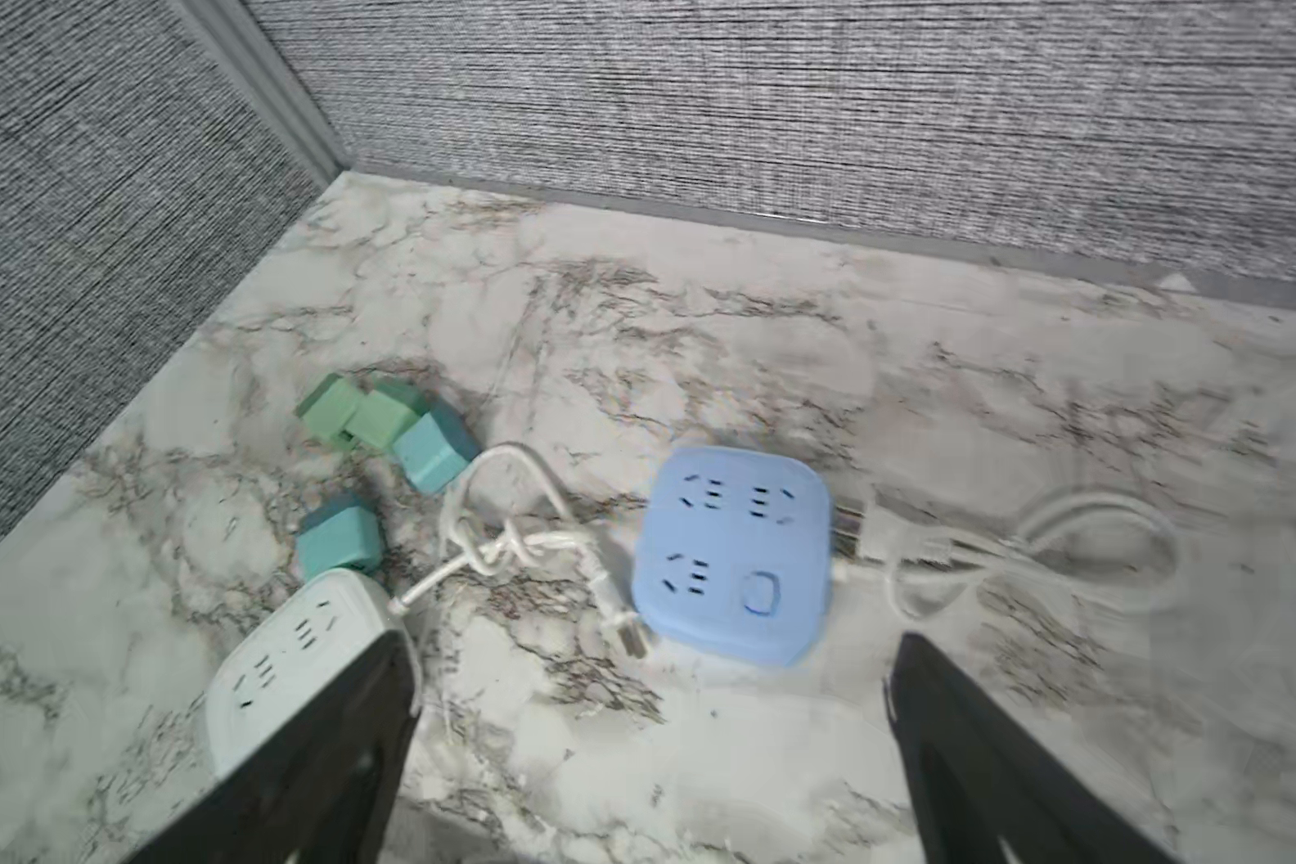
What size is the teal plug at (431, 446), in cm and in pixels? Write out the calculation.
Actual size ≈ 4.5 cm
Endpoints: (411, 427), (459, 472)
Size in pixels = √((459 − 411)² + (472 − 427)²) = 66 px
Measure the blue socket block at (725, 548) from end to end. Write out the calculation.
Actual size ≈ 10.0 cm
Endpoints: (641, 528), (829, 574)
Size in pixels = √((829 − 641)² + (574 − 528)²) = 194 px
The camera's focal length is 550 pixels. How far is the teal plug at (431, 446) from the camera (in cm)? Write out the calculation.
Depth = focal length × actual size / size in pixels = 550 × 4.5 / 66 = 37.5 cm
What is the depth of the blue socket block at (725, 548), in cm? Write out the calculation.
Depth = focal length × actual size / size in pixels = 550 × 10.0 / 194 = 28.4 cm
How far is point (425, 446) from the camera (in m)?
0.37
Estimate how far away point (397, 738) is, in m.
0.09
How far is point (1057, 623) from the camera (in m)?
0.26
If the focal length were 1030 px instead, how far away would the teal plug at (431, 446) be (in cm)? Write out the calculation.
Depth = focal length × actual size / size in pixels = 1030 × 4.5 / 66 = 70.2 cm
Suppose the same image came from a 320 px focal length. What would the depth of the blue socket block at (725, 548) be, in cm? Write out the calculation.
Depth = focal length × actual size / size in pixels = 320 × 10.0 / 194 = 16.5 cm
